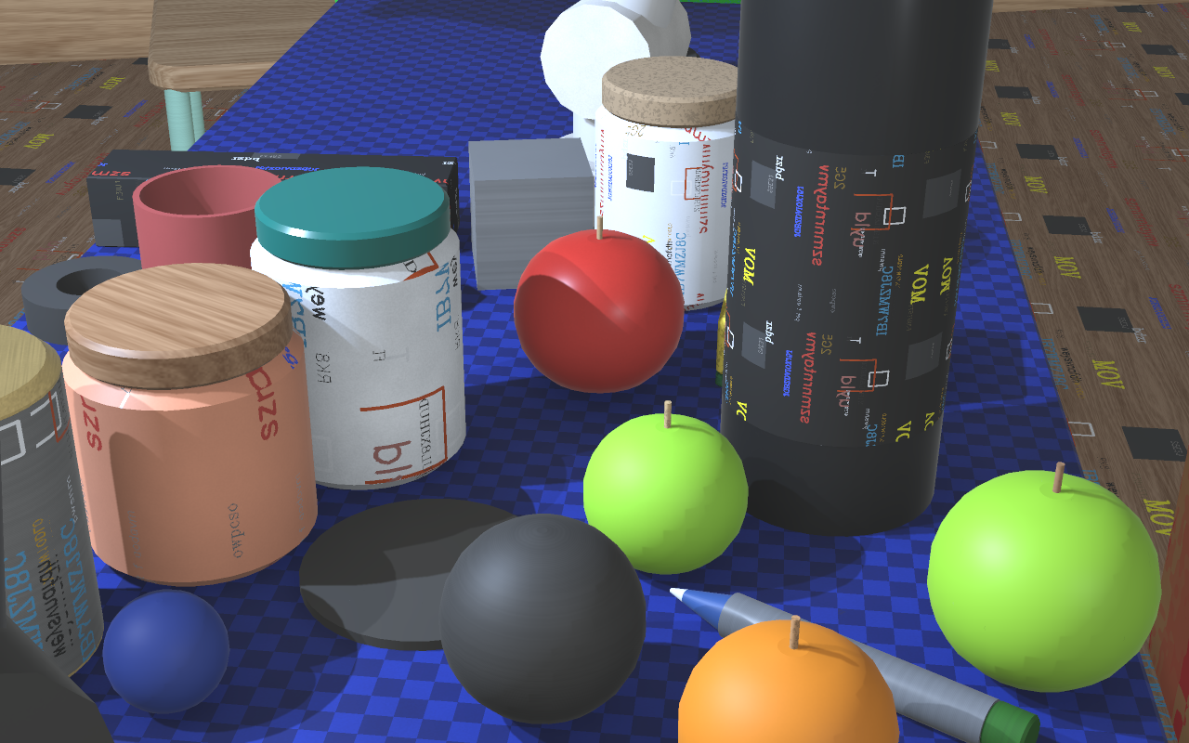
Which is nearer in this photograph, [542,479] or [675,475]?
[675,475]

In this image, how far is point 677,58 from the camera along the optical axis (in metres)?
0.807

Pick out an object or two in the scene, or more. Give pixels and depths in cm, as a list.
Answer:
- jar (371,318): 60.8 cm
- coaster (391,569): 59.1 cm

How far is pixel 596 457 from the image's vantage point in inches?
23.01

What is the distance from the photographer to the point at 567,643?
483 mm

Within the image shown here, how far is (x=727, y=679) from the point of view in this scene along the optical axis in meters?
0.455

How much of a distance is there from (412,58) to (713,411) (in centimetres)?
57.8

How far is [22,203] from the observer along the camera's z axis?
267.4 cm

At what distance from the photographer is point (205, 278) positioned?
597mm

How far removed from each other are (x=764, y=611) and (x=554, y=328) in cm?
18.7

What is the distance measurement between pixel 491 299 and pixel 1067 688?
0.385 meters

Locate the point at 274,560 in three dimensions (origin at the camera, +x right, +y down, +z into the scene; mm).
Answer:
(-118, 70, 592)

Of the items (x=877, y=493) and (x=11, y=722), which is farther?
(x=877, y=493)

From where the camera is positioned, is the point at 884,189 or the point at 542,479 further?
the point at 542,479

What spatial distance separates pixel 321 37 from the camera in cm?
124.1

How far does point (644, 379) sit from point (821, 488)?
0.403ft

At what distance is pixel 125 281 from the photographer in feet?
1.946

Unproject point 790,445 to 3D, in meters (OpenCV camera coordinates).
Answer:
(0.074, 0.028, 0.607)
